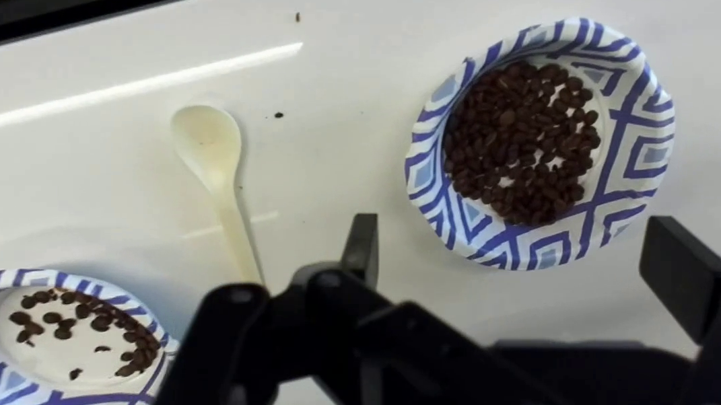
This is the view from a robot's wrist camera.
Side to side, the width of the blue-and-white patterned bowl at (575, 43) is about 14 cm.
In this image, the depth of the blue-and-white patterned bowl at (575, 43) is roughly 25 cm.
